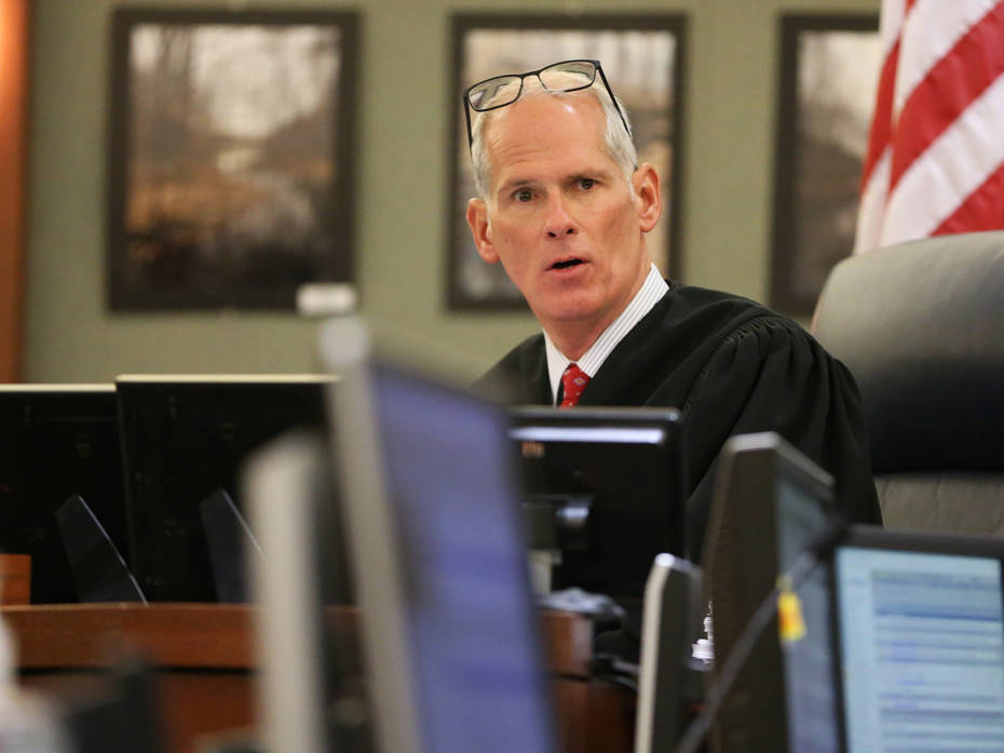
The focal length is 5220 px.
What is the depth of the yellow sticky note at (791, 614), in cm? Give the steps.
Endpoints: (784, 577), (794, 642)
Actual size ≈ 3.7 cm
Size in pixels = √((794 - 784)² + (642 - 577)²) = 66 px
Depth = focal length · actual size / size in pixels = 5220 · 3.7 / 66 = 292.6 cm
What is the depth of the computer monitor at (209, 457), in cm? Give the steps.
Endpoints: (214, 375), (214, 601)
Actual size ≈ 19.4 cm
Size in pixels = 601 - 375 = 226 px
Depth = focal length · actual size / size in pixels = 5220 · 19.4 / 226 = 448.1 cm
